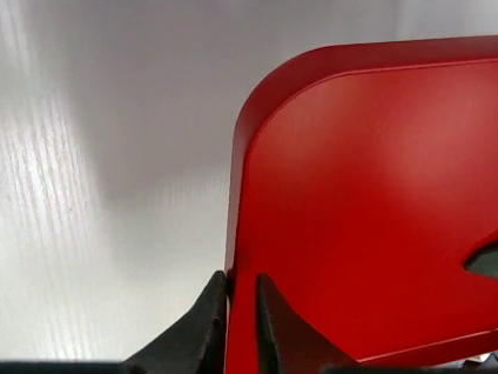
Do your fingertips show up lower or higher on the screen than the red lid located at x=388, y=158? lower
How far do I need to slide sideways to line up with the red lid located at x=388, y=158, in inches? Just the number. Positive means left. -1.8
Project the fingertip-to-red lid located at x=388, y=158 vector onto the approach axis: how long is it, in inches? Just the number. 0.9
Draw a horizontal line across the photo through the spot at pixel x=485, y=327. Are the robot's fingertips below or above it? above
